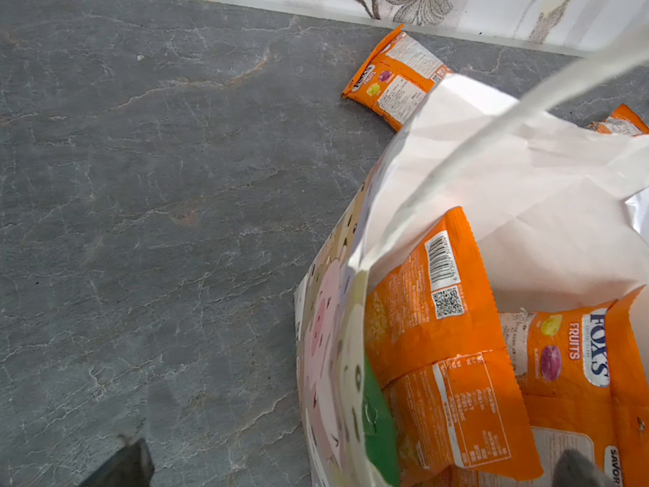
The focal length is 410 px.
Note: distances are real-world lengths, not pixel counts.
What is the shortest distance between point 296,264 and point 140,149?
180mm

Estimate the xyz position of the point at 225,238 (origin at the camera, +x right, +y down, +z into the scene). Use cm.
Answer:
(-8.8, -0.5, 37.8)

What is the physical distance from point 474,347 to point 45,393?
300mm

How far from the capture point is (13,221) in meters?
0.348

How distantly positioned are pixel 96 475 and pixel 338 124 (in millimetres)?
414

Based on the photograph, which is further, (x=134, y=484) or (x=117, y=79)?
(x=117, y=79)

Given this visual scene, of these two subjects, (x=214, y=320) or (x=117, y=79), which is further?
(x=117, y=79)

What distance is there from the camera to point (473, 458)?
19.4cm

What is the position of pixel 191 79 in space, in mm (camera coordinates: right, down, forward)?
(-140, -163, 438)

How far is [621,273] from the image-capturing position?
0.709 feet

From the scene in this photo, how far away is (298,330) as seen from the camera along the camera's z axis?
341 mm

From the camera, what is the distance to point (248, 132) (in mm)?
427

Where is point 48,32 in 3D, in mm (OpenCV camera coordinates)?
(-277, -199, 425)

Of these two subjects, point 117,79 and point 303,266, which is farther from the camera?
point 117,79

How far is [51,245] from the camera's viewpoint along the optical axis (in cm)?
34.7

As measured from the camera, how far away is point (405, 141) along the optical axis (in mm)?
119

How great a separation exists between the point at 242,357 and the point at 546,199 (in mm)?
253

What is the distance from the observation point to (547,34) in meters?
0.622

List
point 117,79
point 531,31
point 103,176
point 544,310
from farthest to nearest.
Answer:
point 531,31, point 117,79, point 103,176, point 544,310

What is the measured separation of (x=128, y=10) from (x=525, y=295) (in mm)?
484

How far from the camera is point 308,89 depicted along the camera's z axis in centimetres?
46.7

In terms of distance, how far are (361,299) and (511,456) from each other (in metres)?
0.148

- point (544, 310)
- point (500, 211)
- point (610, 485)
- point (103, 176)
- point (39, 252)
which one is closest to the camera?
point (610, 485)
